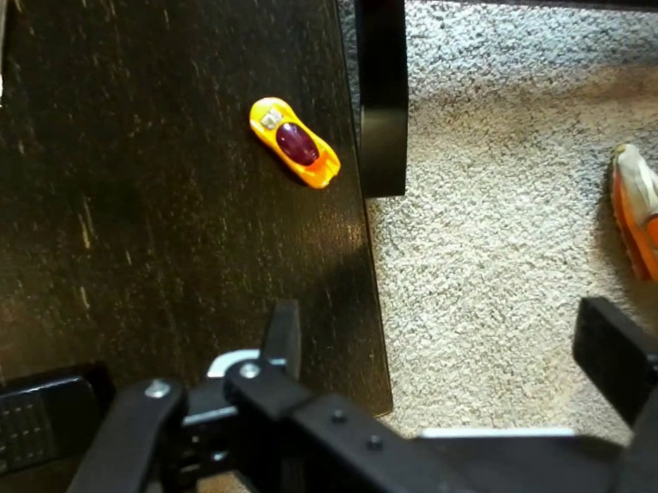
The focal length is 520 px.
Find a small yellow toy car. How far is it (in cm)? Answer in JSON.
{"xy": [308, 155], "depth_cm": 37.1}
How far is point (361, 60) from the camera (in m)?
0.672
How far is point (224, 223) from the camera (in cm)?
37.1
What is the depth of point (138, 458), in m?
0.088
